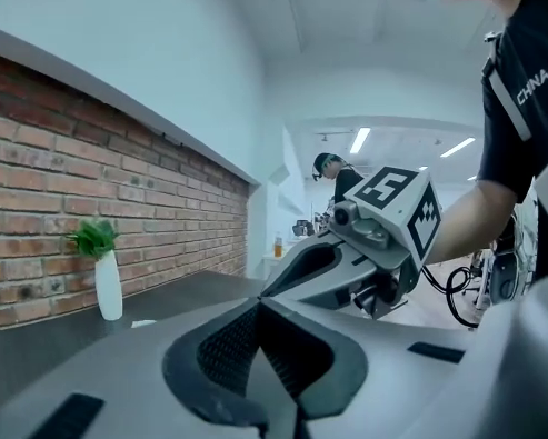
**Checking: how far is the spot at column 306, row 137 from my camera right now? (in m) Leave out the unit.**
3.50

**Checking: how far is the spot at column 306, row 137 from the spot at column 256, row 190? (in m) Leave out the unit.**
2.61

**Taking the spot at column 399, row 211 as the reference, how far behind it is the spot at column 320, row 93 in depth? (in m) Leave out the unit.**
1.40

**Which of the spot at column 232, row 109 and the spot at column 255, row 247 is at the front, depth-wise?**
spot at column 232, row 109

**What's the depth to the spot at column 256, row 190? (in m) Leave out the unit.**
1.60

